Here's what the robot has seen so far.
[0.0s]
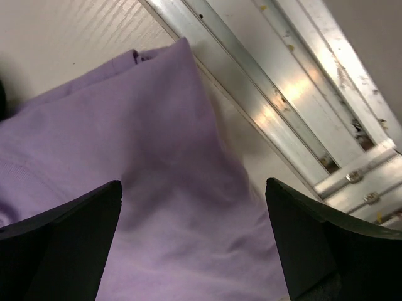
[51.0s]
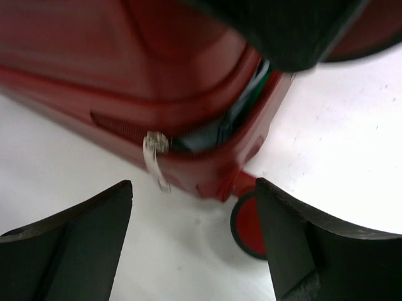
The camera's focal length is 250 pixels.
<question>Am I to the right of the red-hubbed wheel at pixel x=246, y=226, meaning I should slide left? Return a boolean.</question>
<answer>False</answer>
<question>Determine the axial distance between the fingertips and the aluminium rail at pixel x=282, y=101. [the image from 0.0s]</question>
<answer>0.056 m.</answer>
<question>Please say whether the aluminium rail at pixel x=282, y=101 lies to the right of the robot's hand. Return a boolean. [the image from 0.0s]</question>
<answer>True</answer>
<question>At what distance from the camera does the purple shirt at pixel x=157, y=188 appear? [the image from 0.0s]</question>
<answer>0.164 m.</answer>
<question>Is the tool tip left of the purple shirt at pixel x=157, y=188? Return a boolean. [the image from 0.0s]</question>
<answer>False</answer>
